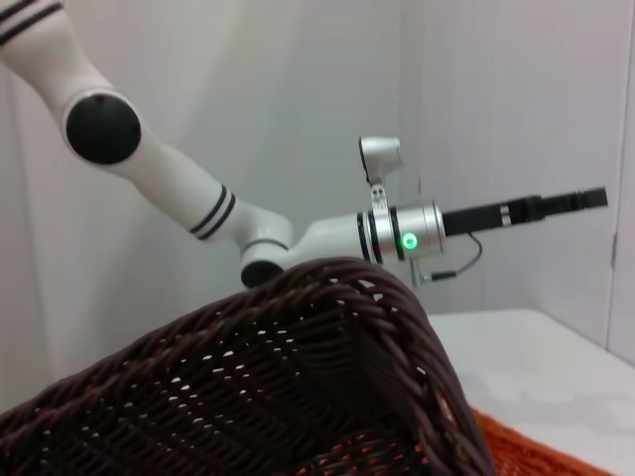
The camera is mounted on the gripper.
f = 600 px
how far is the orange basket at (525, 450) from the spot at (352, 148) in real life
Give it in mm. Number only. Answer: 993
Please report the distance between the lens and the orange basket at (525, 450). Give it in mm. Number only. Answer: 457
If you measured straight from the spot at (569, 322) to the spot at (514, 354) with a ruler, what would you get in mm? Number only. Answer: 150
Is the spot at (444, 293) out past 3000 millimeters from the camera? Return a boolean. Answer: False
